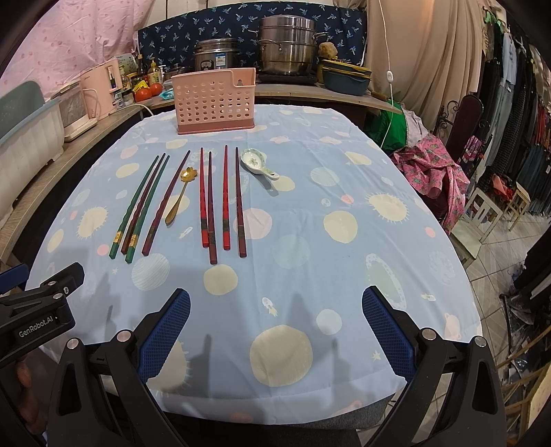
- 3D dist the gold spoon at [179, 198] to the pink perforated utensil holder at [214, 103] (centimetres): 26.3
- point [147, 138] vs the blue patterned cloth at [344, 248] nearer: blue patterned cloth at [344, 248]
- further back: point [363, 273] or the gold spoon at [179, 198]: gold spoon at [179, 198]
- Euclidean distance point [147, 138] to the white ceramic spoon at [258, 163] (centimetres): 32.3
- depth order the pink perforated utensil holder at [214, 103] vs point [316, 277] - farther: pink perforated utensil holder at [214, 103]
- sensor-to-white ceramic spoon at [258, 163] distance (centimetres): 33.7
- point [320, 71] distance from lens (centimetres): 90.7
